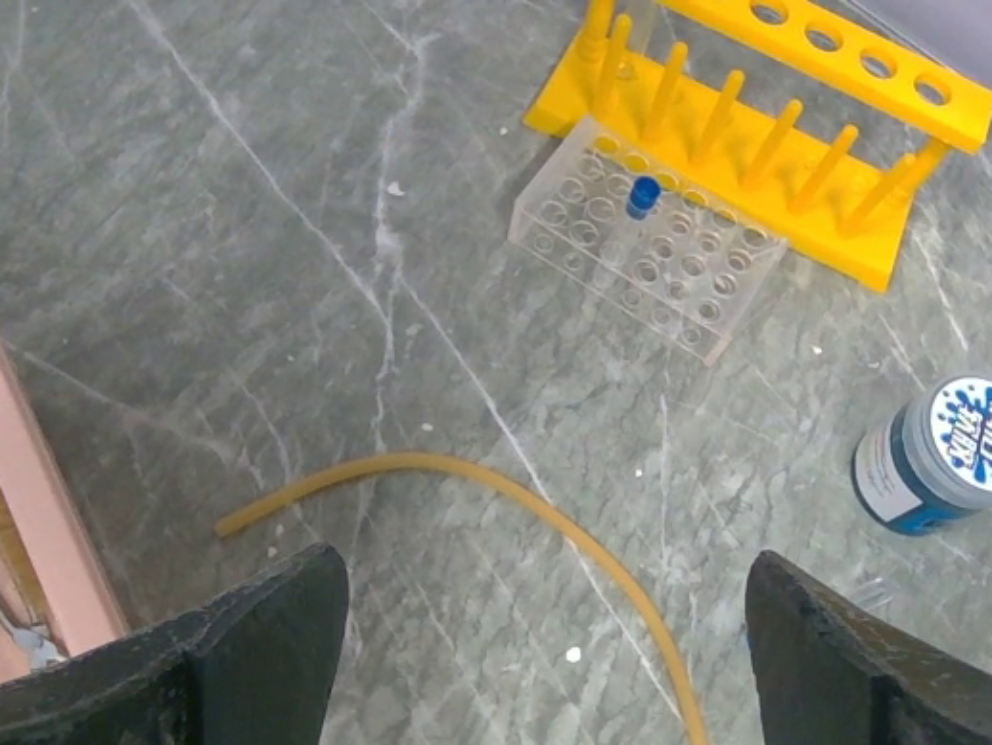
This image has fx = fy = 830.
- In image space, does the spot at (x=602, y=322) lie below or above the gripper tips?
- above
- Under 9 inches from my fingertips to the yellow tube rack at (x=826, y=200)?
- no
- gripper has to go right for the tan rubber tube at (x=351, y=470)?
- no
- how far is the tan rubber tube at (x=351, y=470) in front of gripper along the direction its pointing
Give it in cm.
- about 16.3 centimetres
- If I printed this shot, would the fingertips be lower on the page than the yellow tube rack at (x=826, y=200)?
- yes
